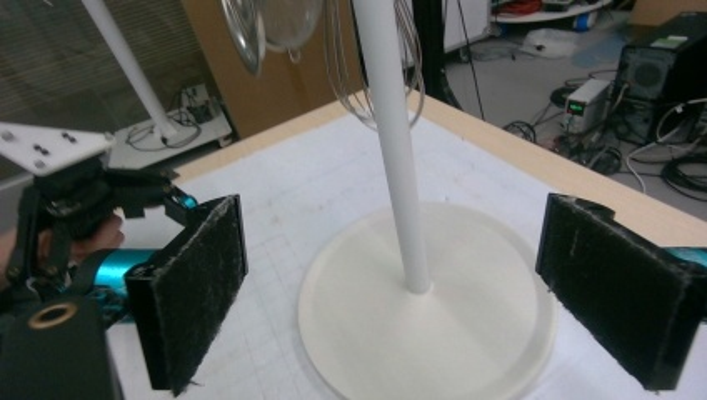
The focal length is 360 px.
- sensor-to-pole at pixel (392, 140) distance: 21.0 centimeters
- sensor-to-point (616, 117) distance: 139.3 centimeters
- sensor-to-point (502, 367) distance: 23.4 centimeters
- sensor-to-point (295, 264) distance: 36.4 centimeters
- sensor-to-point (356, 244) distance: 35.4 centimeters
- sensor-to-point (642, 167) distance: 128.7 centimeters
